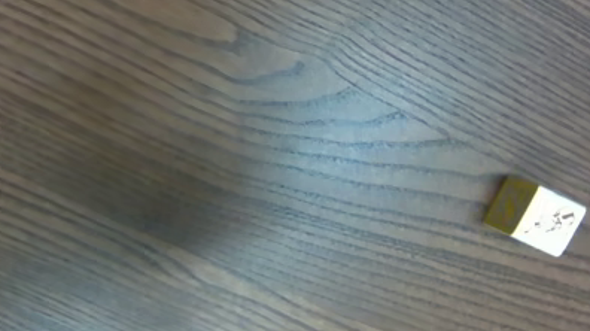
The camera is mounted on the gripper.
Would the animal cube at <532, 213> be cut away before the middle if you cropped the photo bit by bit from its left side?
no
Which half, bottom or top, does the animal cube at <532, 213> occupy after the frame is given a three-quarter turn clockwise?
top
